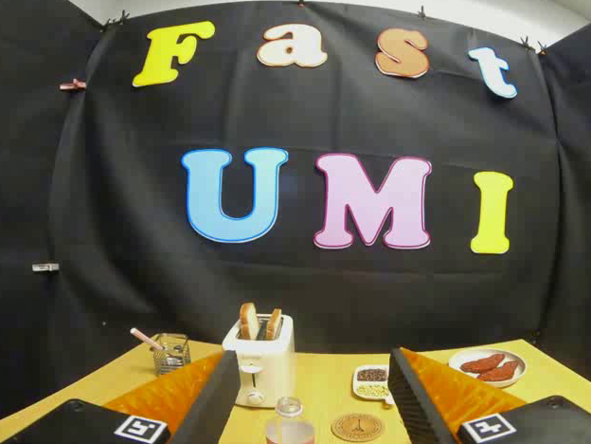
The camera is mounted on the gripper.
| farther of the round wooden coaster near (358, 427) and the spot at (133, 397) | round wooden coaster near (358, 427) |
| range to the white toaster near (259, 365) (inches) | 18 |
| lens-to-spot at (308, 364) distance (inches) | 27 |
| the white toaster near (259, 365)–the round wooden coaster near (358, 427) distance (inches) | 8 |
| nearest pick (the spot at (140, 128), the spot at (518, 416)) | spot at (518, 416) |
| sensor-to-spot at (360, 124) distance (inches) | 35 |
